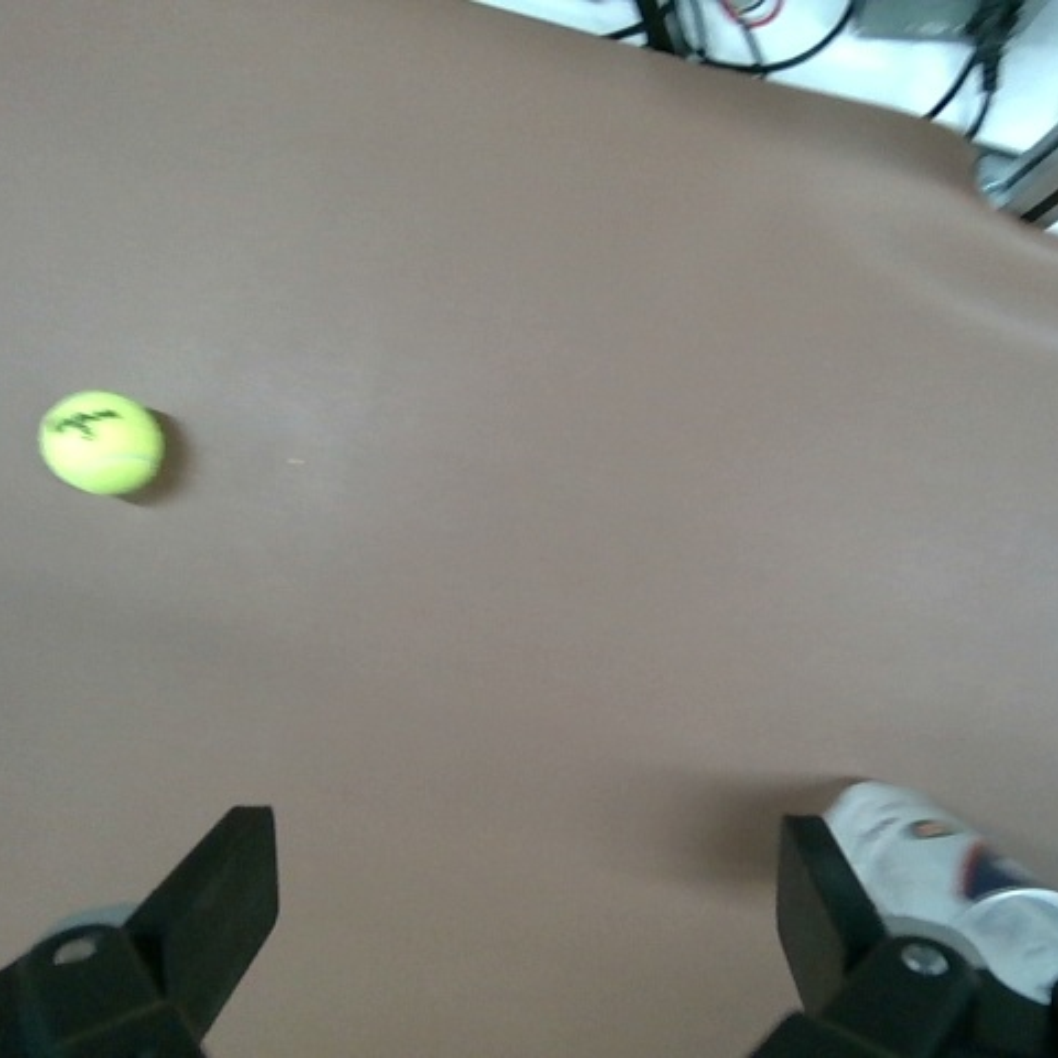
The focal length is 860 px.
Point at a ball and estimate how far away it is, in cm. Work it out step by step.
Pixel: (102, 441)
Opposite edges: (84, 491), (116, 394)
Apparent size = √((116 − 84)² + (491 − 394)²) = 102 px
Actual size ≈ 6.7 cm
Depth = focal length × actual size / apparent size = 860 × 6.7 / 102 = 56.5 cm
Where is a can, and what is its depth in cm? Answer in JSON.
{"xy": [931, 871], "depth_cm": 46.4}
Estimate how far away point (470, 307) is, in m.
0.609
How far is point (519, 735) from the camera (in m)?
0.603
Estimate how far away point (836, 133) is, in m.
0.610
